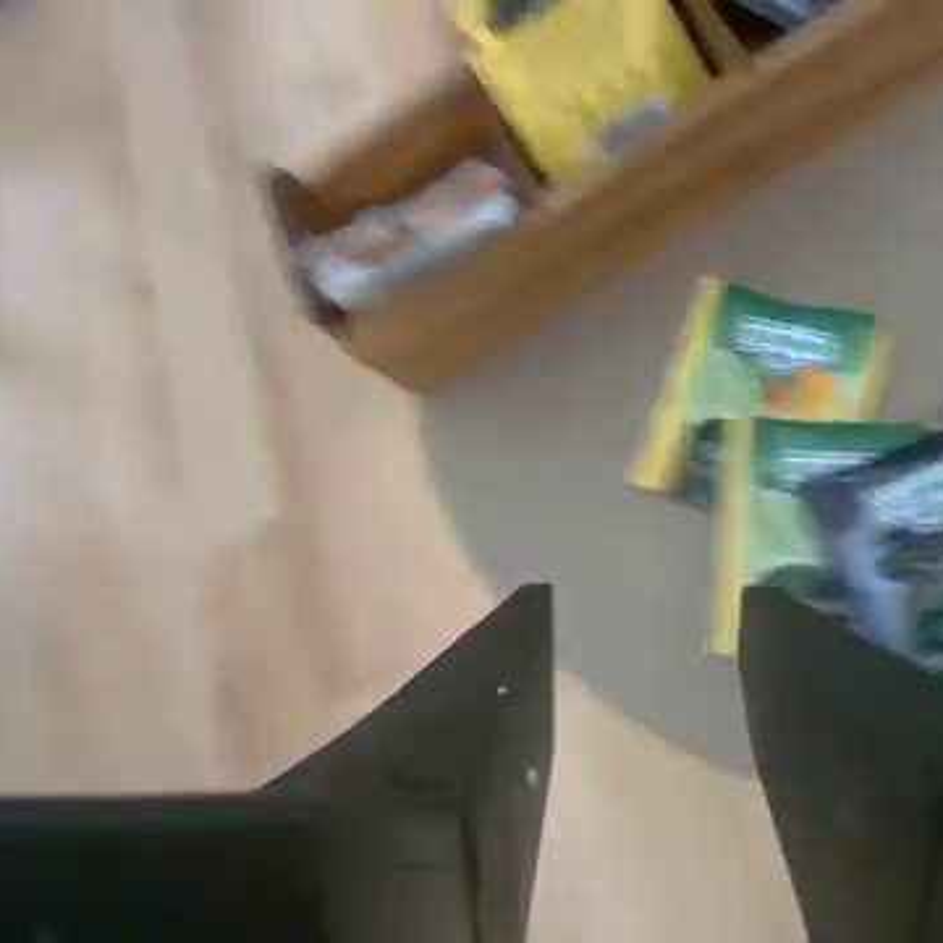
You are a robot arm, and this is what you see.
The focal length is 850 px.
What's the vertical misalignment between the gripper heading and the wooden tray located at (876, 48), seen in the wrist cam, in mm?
89 mm up.
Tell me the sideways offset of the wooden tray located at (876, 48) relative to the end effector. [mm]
83 mm right.
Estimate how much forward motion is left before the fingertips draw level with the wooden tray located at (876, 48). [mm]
Roughly 198 mm.
